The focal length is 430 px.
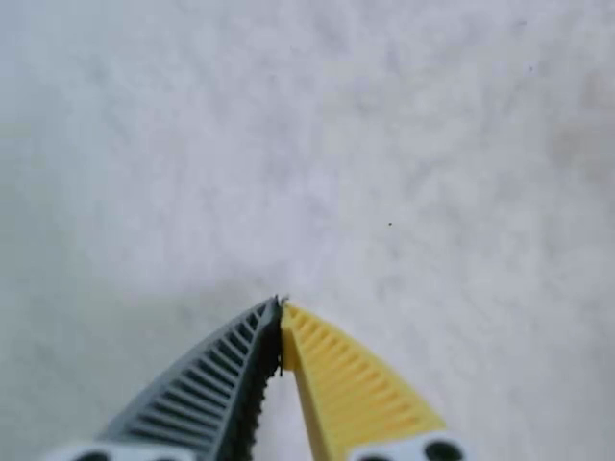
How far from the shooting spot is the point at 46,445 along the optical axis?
0.445 ft

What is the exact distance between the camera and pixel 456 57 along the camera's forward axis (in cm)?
15.9

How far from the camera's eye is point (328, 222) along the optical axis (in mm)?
148

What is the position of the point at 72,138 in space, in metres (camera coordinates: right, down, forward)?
(-0.085, -0.033, 0.156)

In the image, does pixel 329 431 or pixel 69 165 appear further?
pixel 69 165

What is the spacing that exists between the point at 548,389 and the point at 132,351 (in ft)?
0.435

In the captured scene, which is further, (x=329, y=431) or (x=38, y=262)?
(x=38, y=262)

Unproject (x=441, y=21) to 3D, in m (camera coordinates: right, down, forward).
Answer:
(0.049, -0.078, 0.162)

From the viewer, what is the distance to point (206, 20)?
0.164 metres

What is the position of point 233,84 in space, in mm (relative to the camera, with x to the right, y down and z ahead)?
(-28, -53, 159)

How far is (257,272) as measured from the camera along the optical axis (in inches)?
5.70

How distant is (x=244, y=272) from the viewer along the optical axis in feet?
0.476

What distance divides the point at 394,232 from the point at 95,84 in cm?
12.1

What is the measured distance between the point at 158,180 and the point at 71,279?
0.044 m

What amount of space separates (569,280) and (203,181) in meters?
0.127

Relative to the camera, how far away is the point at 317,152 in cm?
15.3

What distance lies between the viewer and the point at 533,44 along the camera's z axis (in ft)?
0.523

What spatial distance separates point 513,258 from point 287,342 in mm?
81

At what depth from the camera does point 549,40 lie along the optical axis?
0.160 meters

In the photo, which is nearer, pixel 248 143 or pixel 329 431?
pixel 329 431

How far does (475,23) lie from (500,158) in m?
0.053
